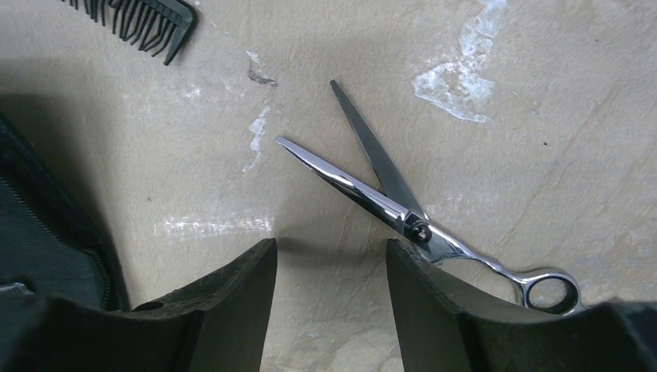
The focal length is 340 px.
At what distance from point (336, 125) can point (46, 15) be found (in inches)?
4.85

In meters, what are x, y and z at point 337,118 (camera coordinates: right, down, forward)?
(0.001, -0.029, 0.137)

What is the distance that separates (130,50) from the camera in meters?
0.135

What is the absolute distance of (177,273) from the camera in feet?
0.541

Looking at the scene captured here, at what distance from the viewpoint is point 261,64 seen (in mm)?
133

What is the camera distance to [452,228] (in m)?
0.148

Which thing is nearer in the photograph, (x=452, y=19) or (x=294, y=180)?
(x=452, y=19)

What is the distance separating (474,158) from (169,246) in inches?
5.68

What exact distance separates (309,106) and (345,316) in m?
0.102

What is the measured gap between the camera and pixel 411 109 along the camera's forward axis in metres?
0.134

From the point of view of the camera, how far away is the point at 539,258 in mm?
150

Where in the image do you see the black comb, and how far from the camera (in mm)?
(143, 19), 130 mm

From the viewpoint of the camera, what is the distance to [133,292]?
0.557ft

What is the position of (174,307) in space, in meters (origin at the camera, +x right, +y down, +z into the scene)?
(-0.034, 0.025, 0.072)

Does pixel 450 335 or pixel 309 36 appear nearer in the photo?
pixel 450 335

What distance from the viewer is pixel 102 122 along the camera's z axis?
0.473 feet

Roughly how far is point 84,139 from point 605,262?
0.779 feet

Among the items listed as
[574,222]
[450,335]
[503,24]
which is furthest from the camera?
[574,222]
